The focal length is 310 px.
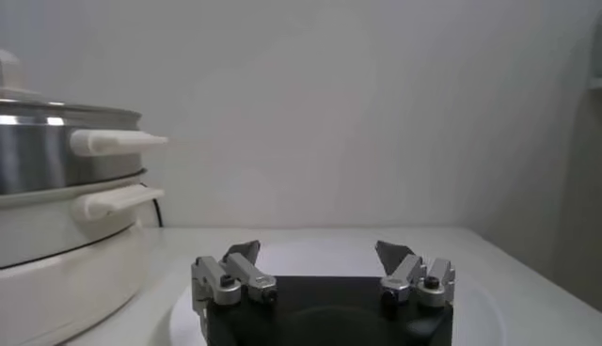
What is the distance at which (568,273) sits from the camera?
649mm

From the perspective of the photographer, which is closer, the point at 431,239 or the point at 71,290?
the point at 71,290

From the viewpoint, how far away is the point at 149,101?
2.048 feet

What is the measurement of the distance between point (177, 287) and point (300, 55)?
0.46 m

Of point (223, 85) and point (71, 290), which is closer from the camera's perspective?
point (71, 290)

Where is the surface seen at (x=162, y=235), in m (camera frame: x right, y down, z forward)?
(-0.283, 0.121, 0.609)

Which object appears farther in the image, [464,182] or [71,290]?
[464,182]

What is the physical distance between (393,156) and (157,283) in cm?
47.1

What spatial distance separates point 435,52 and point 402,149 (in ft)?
0.64

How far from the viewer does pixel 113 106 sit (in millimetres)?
630

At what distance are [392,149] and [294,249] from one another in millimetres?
304

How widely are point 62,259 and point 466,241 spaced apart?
0.59m

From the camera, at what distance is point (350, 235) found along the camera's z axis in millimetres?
607

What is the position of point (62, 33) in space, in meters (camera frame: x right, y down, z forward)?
(-0.489, -0.285, 0.617)

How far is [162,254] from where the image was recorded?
0.51 meters

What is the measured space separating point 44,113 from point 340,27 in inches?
19.50

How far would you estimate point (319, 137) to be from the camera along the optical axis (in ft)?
2.04

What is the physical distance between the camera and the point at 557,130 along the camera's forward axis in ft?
2.00

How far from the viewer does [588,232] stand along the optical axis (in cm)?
63.5

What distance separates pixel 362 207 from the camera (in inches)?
25.36

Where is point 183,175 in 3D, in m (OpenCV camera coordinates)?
(-0.252, 0.002, 0.641)
